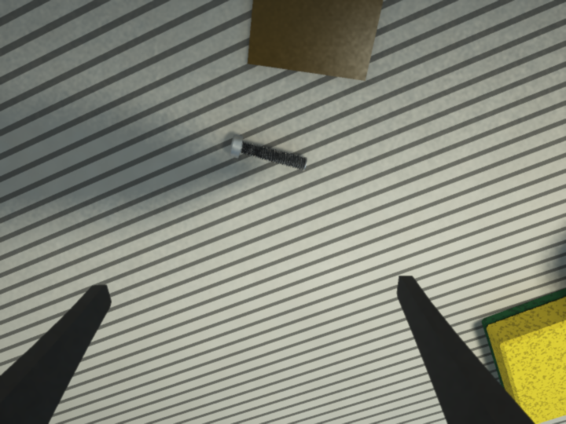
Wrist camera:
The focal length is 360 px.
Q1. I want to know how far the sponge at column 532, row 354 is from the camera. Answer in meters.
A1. Around 0.251 m

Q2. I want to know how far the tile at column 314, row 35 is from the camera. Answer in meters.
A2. Around 0.179 m

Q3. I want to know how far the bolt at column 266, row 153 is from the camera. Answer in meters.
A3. Around 0.198 m

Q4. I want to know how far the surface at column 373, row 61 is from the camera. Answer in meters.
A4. Around 0.188 m

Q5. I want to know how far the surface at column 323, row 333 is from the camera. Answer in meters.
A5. Around 0.270 m

